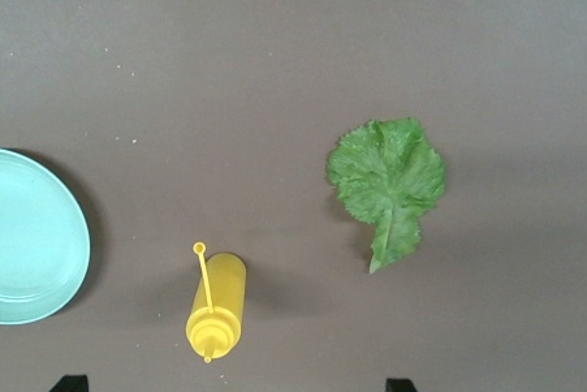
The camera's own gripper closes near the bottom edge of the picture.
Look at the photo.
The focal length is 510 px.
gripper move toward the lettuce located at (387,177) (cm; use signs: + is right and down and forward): (+13, -5, +38)
